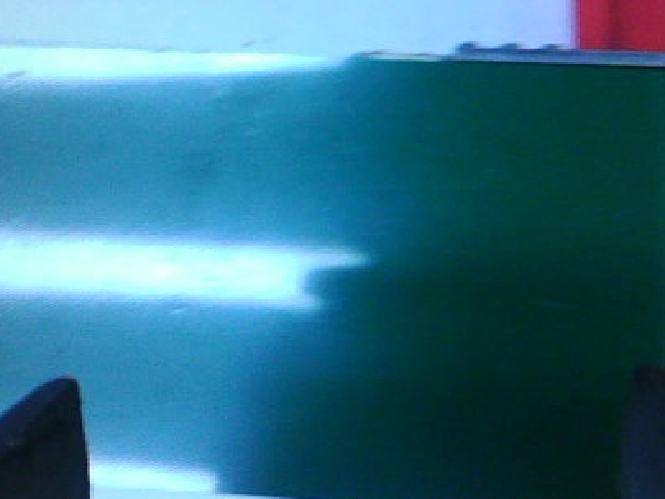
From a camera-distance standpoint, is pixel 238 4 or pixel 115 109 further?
pixel 238 4

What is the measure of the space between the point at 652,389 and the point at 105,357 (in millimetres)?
199

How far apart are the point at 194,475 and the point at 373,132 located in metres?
0.125

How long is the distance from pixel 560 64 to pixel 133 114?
0.143 meters

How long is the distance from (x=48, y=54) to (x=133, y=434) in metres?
0.129

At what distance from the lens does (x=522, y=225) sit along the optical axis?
0.866 ft

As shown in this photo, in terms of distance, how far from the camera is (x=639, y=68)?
265 mm

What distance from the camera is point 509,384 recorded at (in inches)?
10.30

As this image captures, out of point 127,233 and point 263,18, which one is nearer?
point 127,233

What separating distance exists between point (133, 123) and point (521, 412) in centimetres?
15.8

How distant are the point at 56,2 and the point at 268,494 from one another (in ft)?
0.737

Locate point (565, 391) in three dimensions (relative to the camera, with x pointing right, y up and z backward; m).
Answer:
(0.075, -0.045, -0.261)

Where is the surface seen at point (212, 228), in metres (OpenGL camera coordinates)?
(-0.040, 0.007, -0.268)

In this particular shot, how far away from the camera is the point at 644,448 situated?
4.27 inches

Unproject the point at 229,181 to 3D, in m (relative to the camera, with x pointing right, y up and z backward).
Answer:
(-0.034, 0.023, -0.268)

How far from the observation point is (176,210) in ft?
0.881

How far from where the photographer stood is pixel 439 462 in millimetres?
261

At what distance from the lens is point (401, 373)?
263mm

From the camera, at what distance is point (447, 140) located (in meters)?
0.266

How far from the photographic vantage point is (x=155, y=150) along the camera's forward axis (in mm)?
270
